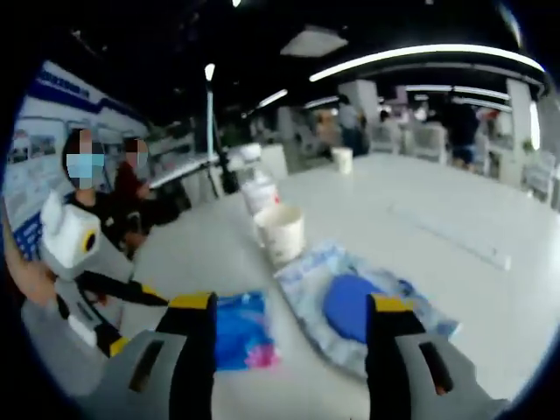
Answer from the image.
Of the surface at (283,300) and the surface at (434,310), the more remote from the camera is the surface at (283,300).
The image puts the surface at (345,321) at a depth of 0.16 m.
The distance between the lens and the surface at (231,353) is 0.15 m.
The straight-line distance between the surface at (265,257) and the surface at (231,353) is 0.17 m.
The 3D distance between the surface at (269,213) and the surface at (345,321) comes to 0.19 m.
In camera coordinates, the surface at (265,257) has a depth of 0.30 m.
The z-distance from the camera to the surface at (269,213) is 0.28 m.
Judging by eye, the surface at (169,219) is 0.53 m from the camera.
